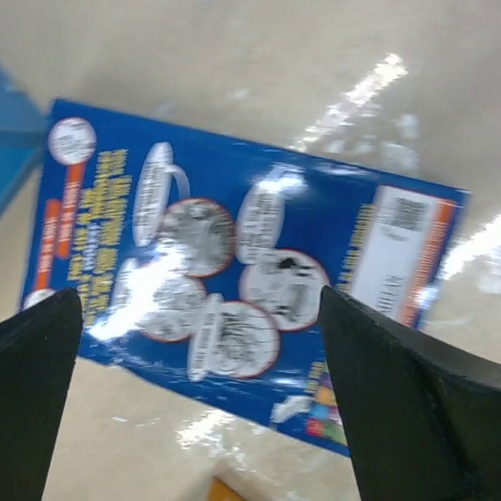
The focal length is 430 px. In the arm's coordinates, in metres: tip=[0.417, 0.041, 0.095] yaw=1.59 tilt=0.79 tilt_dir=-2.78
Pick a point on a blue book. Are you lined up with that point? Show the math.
Blue book: pixel (227, 273)
Spot straight below the gripper: (237, 268)
Error right in the image: about -0.004 m
Error up in the image: about -0.003 m
Image right, in the arm's axes = (cos(yaw), sin(yaw)) = (cos(1.59), sin(1.59)) = (-0.019, 1.000)
Image up, in the arm's axes = (-sin(yaw), cos(yaw)) = (-1.000, -0.019)
Move = error right * image right + error up * image up = -0.004 * (-0.019, 1.000) + (-0.003) * (-1.000, -0.019) = (0.003, -0.004) m
Goal = tip + move = (0.417, 0.041) + (0.003, -0.004) = (0.420, 0.037) m
Length of the move = sqrt(0.003^2 + (-0.004)^2) = 0.005 m
Lined up (within 0.02 m)? 0.005 < 0.02, so yes
